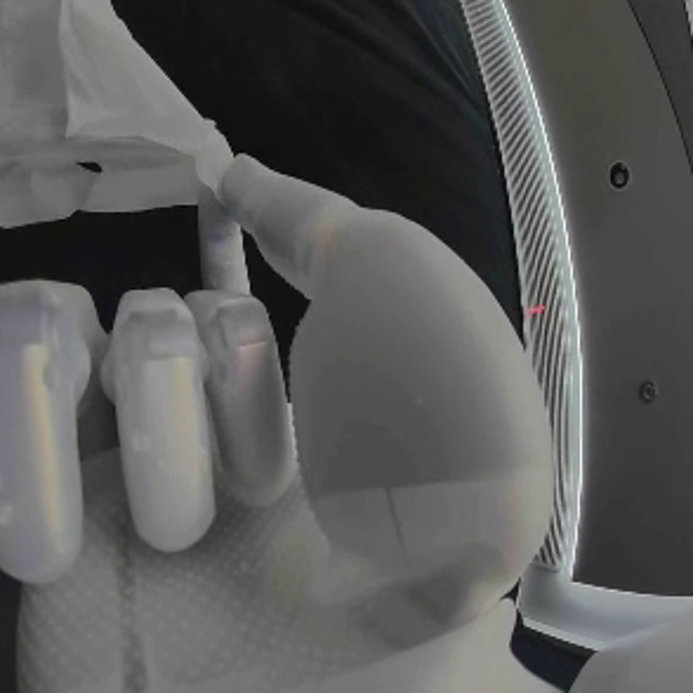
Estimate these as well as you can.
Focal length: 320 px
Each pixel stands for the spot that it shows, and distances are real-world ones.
Q1. I want to know how far pixel 239,12 is from pixel 168,64.
A1. About 21.3 centimeters

Q2. Depth to pixel 328,128, please.
A2. About 63.5 centimeters

Q3. 100 centimeters — is pixel 196,22 closer than that to the camera?
A3. Yes

Q4. Tell me which of pixel 168,64 and pixel 239,12 sits nearer to the lens.
A4. Pixel 168,64

